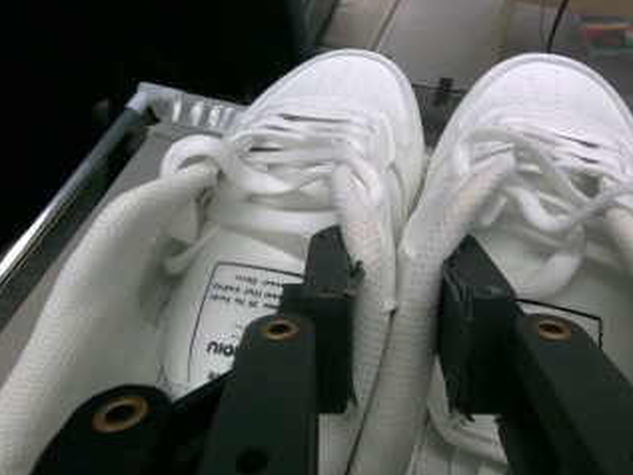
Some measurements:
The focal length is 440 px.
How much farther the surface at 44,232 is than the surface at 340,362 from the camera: 0.208 m.
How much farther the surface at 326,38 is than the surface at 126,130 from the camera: 1.325 m.
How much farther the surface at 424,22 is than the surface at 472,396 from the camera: 1.525 m.
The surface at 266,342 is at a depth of 0.068 m.
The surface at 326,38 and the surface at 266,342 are 1.755 m apart.
